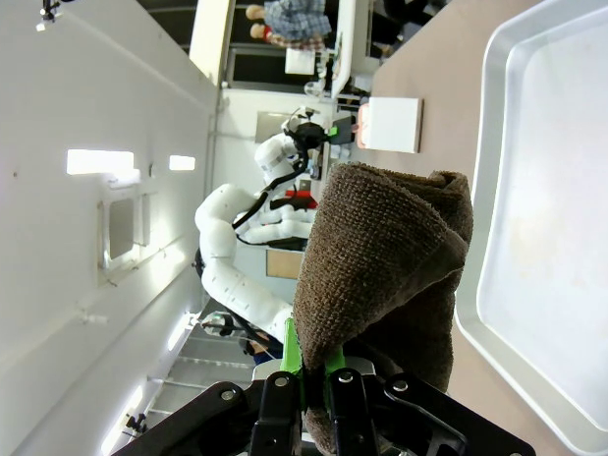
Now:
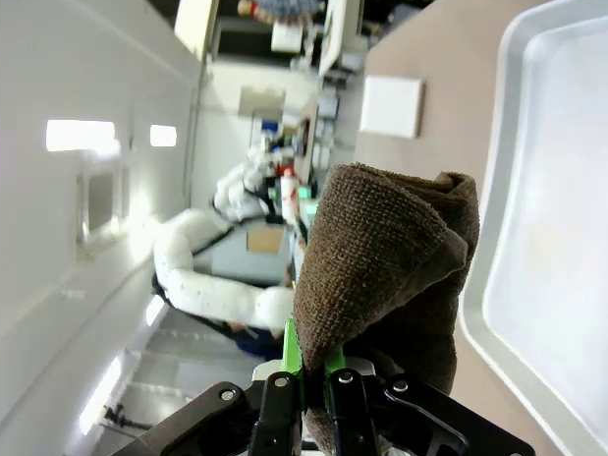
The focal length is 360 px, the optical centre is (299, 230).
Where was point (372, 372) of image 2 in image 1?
on the gripper
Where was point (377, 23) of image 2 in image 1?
[388, 43]
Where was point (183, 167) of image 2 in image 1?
[202, 193]
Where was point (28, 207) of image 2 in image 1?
[50, 232]
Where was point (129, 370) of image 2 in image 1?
[150, 396]
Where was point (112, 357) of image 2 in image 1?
[134, 383]
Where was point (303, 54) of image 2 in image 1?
[316, 77]
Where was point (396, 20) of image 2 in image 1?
[405, 39]
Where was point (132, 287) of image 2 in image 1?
[153, 314]
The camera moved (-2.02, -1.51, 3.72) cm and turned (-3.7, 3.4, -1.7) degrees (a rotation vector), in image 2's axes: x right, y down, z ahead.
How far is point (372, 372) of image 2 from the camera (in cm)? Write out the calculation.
Same point in image 1: it moves with the camera, so can't triangulate
Estimated depth ≈ 11.9 cm
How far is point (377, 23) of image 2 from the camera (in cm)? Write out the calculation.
Same point in image 1: (388, 43)
Lens distortion: too large to triangulate
Estimated depth ≈ 363.0 cm
